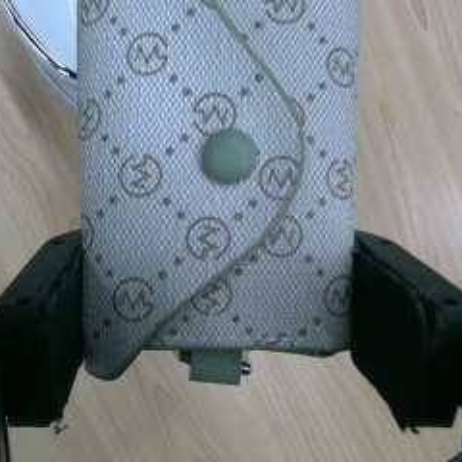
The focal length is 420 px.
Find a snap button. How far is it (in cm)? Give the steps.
Pixel: (218, 174)
Opposite edges: (201, 155), (258, 155)
Size in pixels = 258 − 201 = 57 px
True size ≈ 1.1 cm
Depth = focal length × true size ÷ size in pixels = 420 × 1.1 ÷ 57 = 8.1 cm
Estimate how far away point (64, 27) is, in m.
0.225
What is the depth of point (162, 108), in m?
0.079
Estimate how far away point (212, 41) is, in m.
0.078
